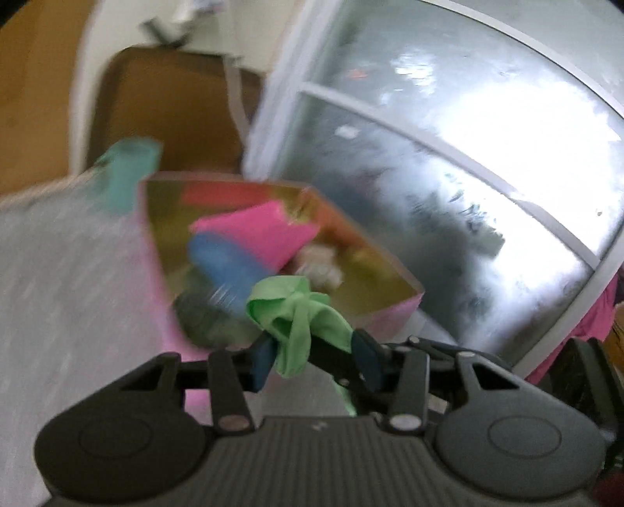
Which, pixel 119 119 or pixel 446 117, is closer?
pixel 119 119

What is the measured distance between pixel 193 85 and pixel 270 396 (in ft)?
1.498

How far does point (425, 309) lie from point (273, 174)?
0.447 metres

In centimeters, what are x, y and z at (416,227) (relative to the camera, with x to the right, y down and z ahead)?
(17.8, -6.8, 52.1)

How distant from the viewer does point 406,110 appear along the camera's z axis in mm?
459

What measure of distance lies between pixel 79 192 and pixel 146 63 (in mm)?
213

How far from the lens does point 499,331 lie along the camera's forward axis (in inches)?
19.20

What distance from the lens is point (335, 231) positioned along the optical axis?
1.592ft

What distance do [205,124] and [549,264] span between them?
665 mm

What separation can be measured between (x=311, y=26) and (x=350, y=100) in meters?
0.205

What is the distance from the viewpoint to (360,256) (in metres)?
0.458

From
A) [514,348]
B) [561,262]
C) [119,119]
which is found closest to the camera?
[119,119]

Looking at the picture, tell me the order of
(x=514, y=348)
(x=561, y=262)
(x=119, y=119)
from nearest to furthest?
(x=119, y=119) < (x=561, y=262) < (x=514, y=348)

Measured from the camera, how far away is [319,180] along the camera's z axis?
60.1 cm

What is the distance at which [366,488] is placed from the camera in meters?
0.040

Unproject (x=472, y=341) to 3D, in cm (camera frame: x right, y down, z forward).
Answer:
(31.1, 15.7, 52.2)

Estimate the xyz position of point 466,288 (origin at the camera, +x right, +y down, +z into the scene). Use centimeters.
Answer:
(27.6, 4.6, 50.1)

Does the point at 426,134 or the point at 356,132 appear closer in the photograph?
the point at 426,134

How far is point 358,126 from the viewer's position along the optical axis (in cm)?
51.6

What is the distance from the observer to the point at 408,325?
1.280 feet

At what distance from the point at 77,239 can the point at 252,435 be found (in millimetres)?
376

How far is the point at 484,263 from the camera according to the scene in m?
0.470
